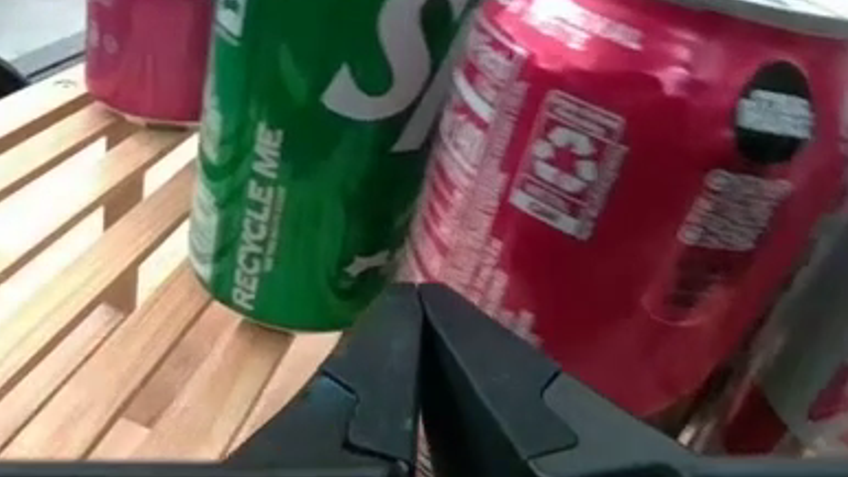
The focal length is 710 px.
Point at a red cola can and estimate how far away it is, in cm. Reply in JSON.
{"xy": [651, 119], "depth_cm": 10.4}
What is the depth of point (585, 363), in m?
0.123
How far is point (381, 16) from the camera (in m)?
0.145
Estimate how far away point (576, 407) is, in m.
0.066
